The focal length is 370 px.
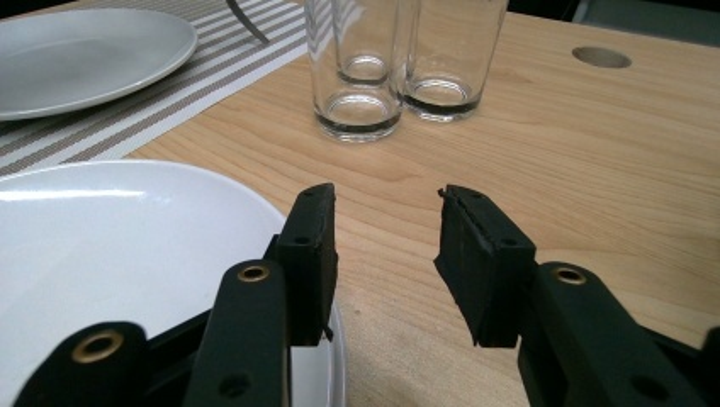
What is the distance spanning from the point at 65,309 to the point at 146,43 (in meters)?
0.270

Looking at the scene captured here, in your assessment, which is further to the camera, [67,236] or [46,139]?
[46,139]

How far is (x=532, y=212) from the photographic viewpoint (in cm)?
18.7

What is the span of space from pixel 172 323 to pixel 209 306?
0.045ft

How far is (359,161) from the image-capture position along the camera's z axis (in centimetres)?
21.6

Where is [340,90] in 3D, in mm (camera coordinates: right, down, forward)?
(-10, -63, 207)

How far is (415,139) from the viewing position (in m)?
0.233

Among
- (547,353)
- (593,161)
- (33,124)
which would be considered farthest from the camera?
(33,124)

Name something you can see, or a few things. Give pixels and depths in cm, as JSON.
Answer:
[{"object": "plate", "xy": [102, 246], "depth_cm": 15.8}]

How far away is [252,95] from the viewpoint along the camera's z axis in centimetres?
27.1

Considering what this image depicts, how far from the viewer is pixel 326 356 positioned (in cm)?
11.2

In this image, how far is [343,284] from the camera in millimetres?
155

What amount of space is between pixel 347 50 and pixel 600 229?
15.5 cm

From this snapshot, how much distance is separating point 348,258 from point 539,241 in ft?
0.295

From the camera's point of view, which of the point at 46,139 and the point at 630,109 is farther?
the point at 630,109

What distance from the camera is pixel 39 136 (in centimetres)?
23.0

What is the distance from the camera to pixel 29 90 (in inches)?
10.40

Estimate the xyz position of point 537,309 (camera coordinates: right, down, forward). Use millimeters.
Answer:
(33, 19, 67)
